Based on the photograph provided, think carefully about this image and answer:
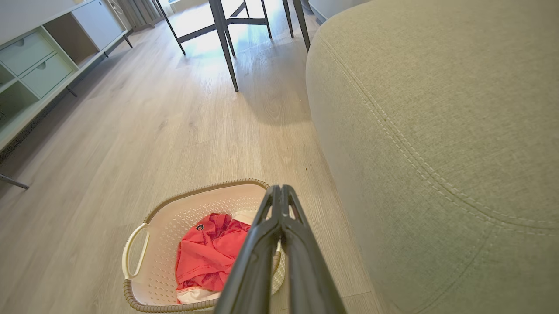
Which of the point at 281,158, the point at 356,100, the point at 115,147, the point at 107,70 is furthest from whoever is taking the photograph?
the point at 107,70

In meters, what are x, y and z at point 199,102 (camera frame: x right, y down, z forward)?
(-0.404, -0.269, 1.097)

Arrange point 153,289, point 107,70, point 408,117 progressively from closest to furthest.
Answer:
point 408,117 < point 153,289 < point 107,70

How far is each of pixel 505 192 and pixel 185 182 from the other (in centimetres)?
75.7

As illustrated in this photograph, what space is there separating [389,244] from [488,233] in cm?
10.0

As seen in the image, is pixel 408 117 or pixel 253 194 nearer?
pixel 408 117

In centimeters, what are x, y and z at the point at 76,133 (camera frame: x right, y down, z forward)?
(-119.1, -12.9, 123.4)

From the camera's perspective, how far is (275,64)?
1.171 metres

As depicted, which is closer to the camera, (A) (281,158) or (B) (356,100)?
(B) (356,100)

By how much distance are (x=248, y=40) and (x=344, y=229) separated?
1.491 m

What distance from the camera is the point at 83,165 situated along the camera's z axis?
97.6 cm

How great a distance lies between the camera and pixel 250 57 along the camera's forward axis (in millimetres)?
1329

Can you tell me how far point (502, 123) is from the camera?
0.572 ft

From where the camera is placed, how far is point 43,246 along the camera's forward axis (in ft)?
2.319

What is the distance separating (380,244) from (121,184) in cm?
91.7

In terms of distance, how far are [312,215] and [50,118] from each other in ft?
6.815

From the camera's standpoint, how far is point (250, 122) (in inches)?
34.23

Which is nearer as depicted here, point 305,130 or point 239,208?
point 239,208

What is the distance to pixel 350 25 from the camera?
37.9 centimetres

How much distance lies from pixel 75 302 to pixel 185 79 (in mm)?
1193

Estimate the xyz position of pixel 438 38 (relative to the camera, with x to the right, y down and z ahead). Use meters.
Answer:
(0.199, -0.145, 0.260)

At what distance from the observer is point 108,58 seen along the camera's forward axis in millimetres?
2299

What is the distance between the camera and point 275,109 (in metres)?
0.890
